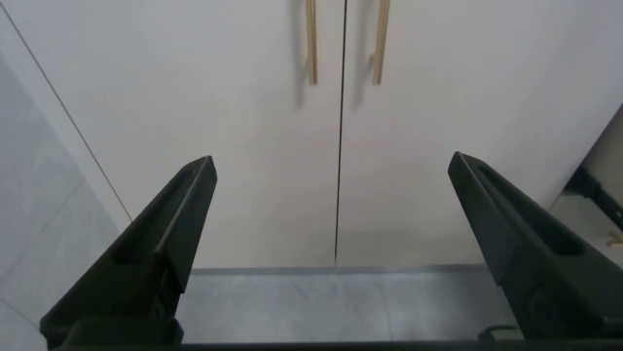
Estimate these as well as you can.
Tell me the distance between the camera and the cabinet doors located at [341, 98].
44 centimeters

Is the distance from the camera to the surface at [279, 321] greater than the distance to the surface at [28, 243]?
yes

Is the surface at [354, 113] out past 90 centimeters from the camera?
no

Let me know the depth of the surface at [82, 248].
52 centimeters

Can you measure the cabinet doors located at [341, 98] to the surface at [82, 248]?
48 centimeters

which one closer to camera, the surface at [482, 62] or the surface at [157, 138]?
the surface at [482, 62]

